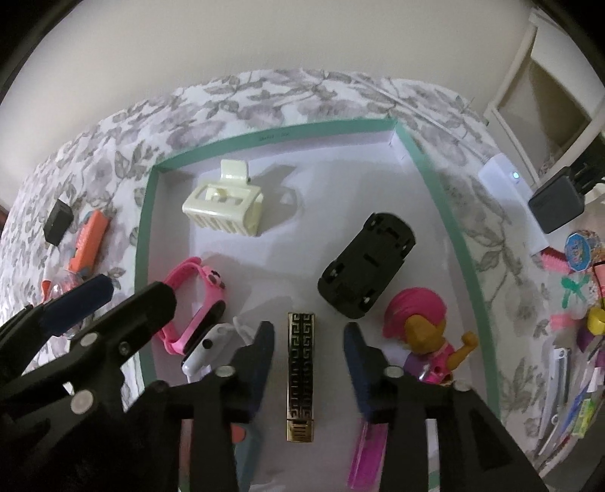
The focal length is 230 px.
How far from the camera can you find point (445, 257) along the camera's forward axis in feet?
0.540

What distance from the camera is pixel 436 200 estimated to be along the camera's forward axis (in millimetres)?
163

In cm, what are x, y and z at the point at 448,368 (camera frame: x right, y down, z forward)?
(8.9, 6.4, 11.7)

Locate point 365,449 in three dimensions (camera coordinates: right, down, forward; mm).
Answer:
(40, 123, 117)

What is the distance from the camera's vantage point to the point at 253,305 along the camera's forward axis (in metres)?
0.158

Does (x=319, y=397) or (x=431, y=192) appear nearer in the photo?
(x=319, y=397)

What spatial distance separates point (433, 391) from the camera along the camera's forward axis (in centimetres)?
6.7

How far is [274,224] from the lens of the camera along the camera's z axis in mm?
177

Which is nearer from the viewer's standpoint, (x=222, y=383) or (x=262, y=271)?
(x=222, y=383)

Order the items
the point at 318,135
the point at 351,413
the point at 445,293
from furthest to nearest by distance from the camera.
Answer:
the point at 318,135, the point at 445,293, the point at 351,413

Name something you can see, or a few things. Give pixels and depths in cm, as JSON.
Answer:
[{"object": "teal-rimmed tray", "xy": [146, 242], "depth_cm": 15.1}, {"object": "black toy car", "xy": [367, 263], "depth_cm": 13.8}, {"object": "black-and-gold patterned bar", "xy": [301, 373], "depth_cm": 12.5}, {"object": "pink-haired figurine", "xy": [424, 333], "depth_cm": 11.2}]

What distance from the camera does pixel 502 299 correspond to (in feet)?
0.517

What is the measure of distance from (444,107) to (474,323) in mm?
312

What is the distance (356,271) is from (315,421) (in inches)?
4.11

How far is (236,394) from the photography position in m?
0.069

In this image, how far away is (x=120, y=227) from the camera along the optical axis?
0.603 feet

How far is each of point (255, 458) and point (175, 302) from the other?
11.5 centimetres

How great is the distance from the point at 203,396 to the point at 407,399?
66 mm
